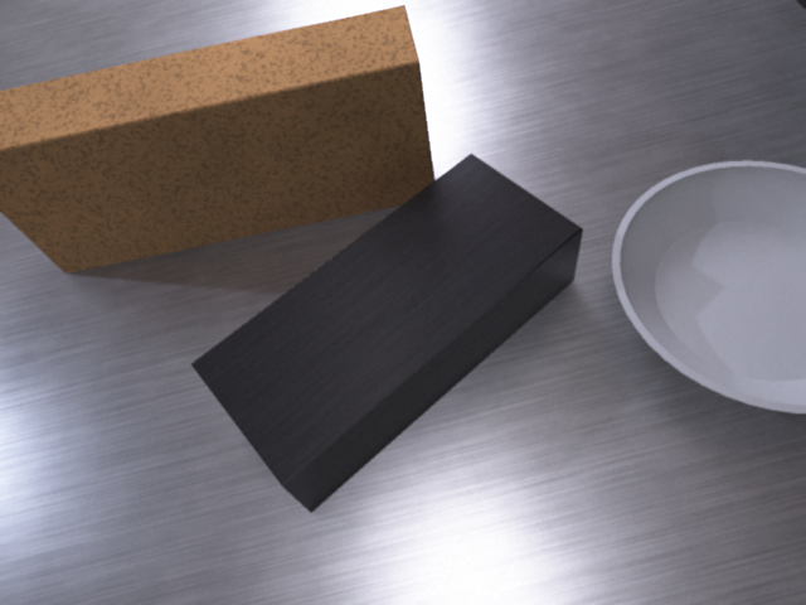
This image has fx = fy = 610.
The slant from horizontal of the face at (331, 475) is 90 deg.
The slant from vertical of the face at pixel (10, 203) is 0 deg.
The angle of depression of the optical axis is 57 deg.
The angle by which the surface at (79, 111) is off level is 0 deg.
